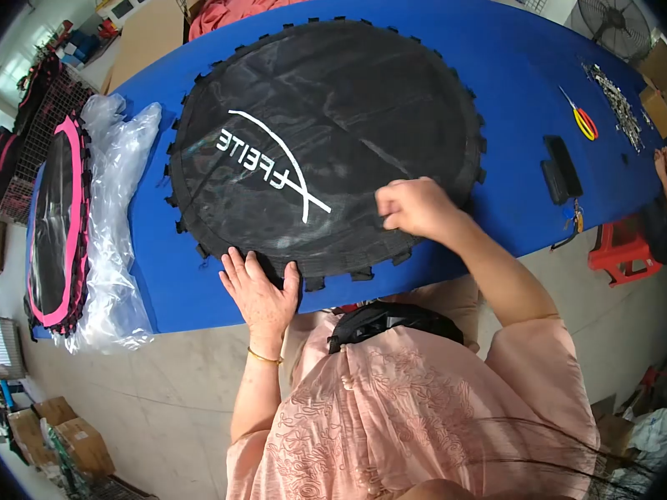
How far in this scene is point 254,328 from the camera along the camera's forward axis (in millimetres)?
405

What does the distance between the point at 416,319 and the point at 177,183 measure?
560 millimetres

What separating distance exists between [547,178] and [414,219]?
404 mm

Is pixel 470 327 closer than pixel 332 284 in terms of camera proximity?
No

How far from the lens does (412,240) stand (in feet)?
1.393

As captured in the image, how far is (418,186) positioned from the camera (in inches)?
13.75

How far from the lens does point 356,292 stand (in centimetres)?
42.7

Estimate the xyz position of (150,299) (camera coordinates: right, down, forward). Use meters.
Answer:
(-0.421, 0.115, 0.473)

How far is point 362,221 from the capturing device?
1.458 ft

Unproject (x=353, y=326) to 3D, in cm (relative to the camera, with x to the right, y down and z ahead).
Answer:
(3.7, 13.9, 45.2)

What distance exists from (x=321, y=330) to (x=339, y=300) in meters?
0.145

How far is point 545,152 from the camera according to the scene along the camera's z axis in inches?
17.07

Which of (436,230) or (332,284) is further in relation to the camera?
(332,284)

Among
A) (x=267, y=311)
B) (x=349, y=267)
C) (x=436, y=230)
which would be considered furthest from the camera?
(x=349, y=267)

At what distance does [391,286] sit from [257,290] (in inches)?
8.74

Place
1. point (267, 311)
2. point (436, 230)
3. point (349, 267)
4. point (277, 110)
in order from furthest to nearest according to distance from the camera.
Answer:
point (277, 110)
point (349, 267)
point (267, 311)
point (436, 230)

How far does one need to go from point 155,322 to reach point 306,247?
1.278 feet

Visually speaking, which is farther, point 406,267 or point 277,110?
point 277,110

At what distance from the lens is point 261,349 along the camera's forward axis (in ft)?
1.291

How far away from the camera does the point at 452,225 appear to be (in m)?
0.320

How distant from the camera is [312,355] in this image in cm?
49.7

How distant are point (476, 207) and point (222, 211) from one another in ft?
1.631

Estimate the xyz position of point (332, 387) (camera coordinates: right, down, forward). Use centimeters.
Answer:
(-0.1, 16.1, 27.1)
